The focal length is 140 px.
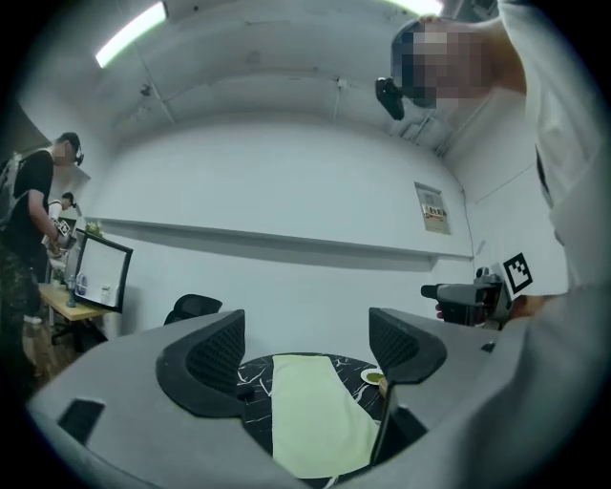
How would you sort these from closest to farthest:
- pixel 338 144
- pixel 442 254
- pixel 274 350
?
1. pixel 274 350
2. pixel 442 254
3. pixel 338 144

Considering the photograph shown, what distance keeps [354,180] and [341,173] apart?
0.129m

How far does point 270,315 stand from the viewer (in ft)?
3.043

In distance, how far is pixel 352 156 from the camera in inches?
47.08

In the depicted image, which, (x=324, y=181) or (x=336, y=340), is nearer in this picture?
(x=336, y=340)

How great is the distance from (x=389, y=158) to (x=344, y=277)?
51.30 inches

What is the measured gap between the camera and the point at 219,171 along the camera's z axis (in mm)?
1046

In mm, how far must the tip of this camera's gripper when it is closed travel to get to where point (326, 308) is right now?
955

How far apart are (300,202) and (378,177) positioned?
0.766 metres

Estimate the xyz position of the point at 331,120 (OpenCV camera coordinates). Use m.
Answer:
(0.269, -1.402, 1.340)

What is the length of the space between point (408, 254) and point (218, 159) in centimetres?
190.6

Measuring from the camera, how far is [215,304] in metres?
0.694

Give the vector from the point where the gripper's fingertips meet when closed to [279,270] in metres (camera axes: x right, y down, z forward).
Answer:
(-0.217, 0.145, 0.907)

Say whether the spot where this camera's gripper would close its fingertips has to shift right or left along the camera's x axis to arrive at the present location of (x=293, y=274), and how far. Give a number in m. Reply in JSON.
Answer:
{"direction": "left", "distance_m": 0.113}

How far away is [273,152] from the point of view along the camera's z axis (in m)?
1.135

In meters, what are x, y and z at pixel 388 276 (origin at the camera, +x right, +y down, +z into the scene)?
(0.644, 0.267, 1.058)

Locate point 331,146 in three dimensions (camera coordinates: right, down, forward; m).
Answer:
(0.225, -0.923, 1.211)

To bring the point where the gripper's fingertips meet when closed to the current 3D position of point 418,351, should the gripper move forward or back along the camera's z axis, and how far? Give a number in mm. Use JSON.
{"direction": "back", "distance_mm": 70}

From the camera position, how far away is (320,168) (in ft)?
3.658

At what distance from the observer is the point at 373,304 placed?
992mm

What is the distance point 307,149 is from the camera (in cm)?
117.3

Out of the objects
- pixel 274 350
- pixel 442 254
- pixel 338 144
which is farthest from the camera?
pixel 338 144

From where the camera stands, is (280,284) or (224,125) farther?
(224,125)

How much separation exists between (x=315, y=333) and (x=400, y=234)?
0.973 m

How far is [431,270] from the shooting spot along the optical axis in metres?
1.094

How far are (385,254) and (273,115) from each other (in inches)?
75.03
